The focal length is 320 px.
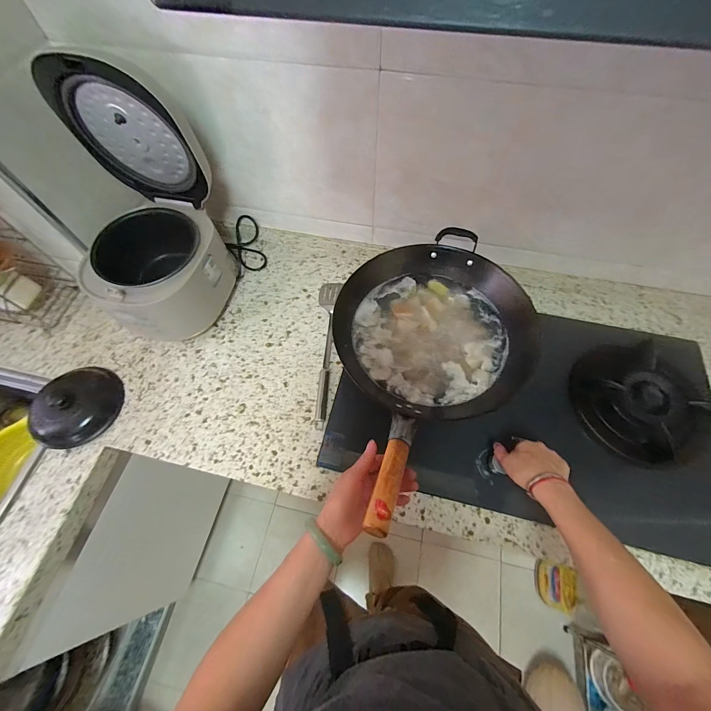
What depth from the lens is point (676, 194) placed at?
57.1 centimetres

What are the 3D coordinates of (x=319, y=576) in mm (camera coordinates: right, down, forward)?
(-43, 262, 377)

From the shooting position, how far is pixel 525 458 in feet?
1.609

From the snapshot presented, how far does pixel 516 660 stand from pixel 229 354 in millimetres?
1393

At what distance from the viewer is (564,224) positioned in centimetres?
66.6

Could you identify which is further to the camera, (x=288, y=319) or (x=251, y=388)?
(x=288, y=319)

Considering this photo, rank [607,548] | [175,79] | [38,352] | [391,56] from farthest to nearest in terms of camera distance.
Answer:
1. [38,352]
2. [175,79]
3. [391,56]
4. [607,548]

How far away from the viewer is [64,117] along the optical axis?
1.808 ft

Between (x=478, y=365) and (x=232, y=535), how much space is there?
46.22 inches

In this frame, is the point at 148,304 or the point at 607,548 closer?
the point at 607,548

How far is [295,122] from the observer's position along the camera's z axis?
592 mm

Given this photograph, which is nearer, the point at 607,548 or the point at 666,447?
the point at 607,548

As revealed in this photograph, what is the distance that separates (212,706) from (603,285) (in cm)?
96.3

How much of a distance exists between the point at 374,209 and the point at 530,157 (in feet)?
1.006

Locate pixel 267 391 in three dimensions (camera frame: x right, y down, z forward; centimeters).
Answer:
(-18.7, 7.7, 67.2)

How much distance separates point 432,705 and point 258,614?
186mm

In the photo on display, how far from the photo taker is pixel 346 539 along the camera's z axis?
1.322 ft

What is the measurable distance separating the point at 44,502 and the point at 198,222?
1.983 ft

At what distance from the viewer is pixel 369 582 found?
117.0 centimetres

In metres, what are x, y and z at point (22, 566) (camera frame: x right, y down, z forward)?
(-0.564, 0.357, 0.538)

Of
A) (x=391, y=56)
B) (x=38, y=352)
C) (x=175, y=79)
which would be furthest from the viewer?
(x=38, y=352)

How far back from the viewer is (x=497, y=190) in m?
0.605

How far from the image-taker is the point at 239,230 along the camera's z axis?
841 millimetres
